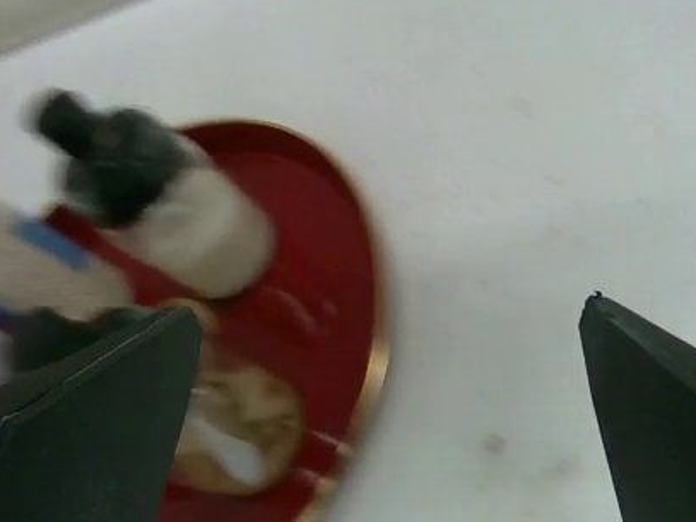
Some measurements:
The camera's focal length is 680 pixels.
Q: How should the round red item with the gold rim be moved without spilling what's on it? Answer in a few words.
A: Keep it level, lift slowly
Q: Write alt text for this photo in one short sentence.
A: A blurry view between two dark gripper fingers shows dark-topped containers on a gold-rimmed red tray on a white surface.
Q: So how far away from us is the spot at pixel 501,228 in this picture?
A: Maybe 36.3 cm.
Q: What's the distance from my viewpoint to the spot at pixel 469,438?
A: It's 31.9 cm away.
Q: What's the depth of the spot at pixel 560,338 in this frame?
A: Estimated at 32.1 cm.
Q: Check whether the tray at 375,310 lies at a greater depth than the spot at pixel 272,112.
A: Nope.
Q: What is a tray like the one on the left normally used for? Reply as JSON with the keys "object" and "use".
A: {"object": "tray", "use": "holding and carrying items"}
